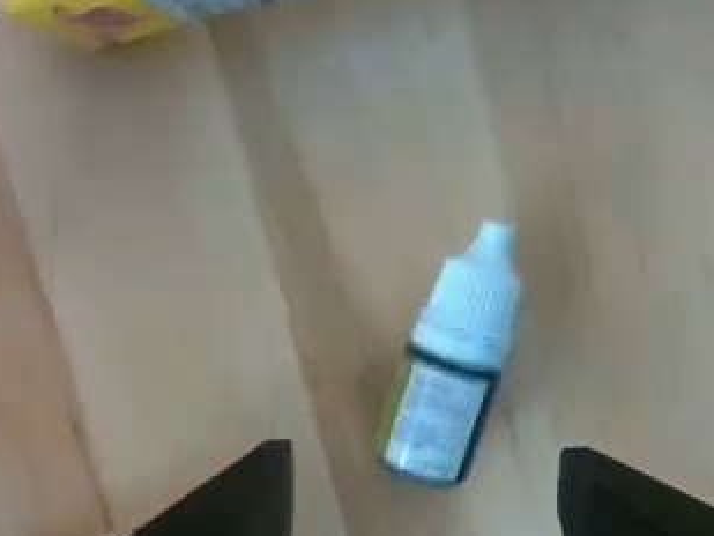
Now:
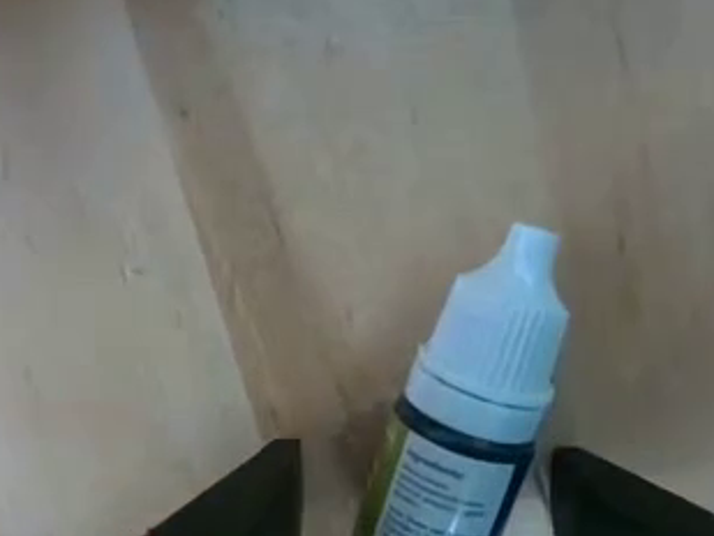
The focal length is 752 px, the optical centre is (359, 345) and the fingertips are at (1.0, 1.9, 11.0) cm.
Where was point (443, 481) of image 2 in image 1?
[438, 397]
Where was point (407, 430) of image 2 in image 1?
[412, 364]
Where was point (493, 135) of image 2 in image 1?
[467, 163]
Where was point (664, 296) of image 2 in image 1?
[589, 276]
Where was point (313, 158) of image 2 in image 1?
[343, 180]
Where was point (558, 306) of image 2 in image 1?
[513, 276]
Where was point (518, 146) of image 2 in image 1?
[484, 171]
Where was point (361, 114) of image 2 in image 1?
[375, 150]
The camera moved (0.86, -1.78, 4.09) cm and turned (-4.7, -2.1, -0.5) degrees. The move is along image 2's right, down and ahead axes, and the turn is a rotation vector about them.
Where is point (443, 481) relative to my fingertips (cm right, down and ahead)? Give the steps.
In image 1: (438, 397)
Lens distortion: small
With the camera's turn undone = (438, 397) rotated by (4.7, 2.1, 0.5) degrees = (466, 336)
Disparity in y = 336 - 481 = -145 px
Pixels from centre = 336 - 345 = -9 px
Depth = (focal length · move down - pixels from centre · move ahead) / disparity = (752 · (-1.78) - (-9) · 4.09) / (-145) = (-1338.56 - (-36.81)) / (-145) = -1301.75 / (-145) = 9.0 cm
Right of the camera = (x - centre x) · depth / focal length = (443 - 359) · 9.0 / 752 = 1.0 cm
Down from the camera = (y - centre y) · depth / focal length = (481 - 345) · 9.0 / 752 = 1.6 cm
From the fingertips = (right, down, depth) - fingertips = (1.0, 1.6, 9.0) - (1.0, 1.9, 11.0) = (0.0, -0.3, -2.0) cm
Is that point where the fingertips would close? yes
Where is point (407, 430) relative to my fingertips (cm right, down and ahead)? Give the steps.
In image 1: (412, 364)
Lens distortion: small
With the camera's turn undone = (412, 364) rotated by (4.7, 2.1, 0.5) degrees = (440, 303)
Disparity in y = 303 - 430 = -127 px
Pixels from centre = 303 - 345 = -42 px
Depth = (focal length · move down - pixels from centre · move ahead) / disparity = (752 · (-1.78) - (-42) · 4.09) / (-127) = (-1338.56 - (-171.78)) / (-127) = -1166.78 / (-127) = 9.2 cm
Right of the camera = (x - centre x) · depth / focal length = (407 - 359) · 9.2 / 752 = 0.6 cm
Down from the camera = (y - centre y) · depth / focal length = (430 - 345) · 9.2 / 752 = 1.0 cm
From the fingertips = (right, down, depth) - fingertips = (0.6, 1.0, 9.2) - (1.0, 1.9, 11.0) = (-0.4, -0.9, -1.8) cm
Is that point where the fingertips would close? maybe
